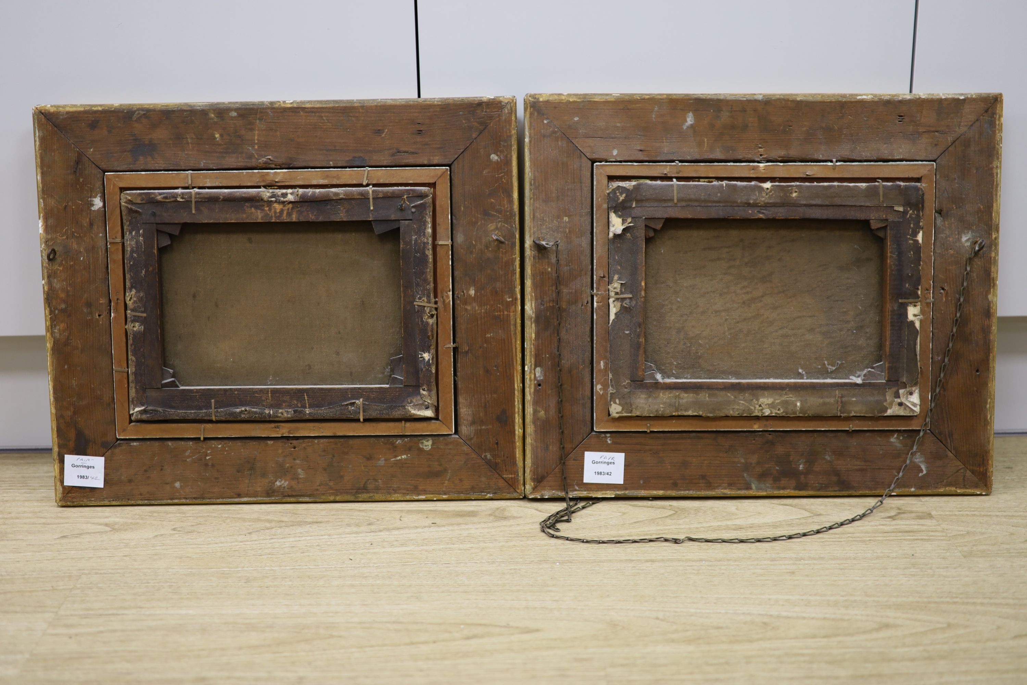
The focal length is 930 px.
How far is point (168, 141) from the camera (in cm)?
89.4
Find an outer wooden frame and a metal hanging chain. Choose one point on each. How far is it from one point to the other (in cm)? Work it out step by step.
Outer wooden frame: pixel (272, 151), depth ≈ 89.7 cm
Metal hanging chain: pixel (578, 503), depth ≈ 91.6 cm
Difference across the image ≈ 45.2 cm
Depth difference = 91.6 - 89.7 = 1.9 cm
Total distance = sqrt(difference across the image^2 + depth difference^2) = sqrt(45.2^2 + 1.9^2) = 45.2 cm
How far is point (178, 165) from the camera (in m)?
0.897
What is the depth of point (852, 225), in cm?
91.2
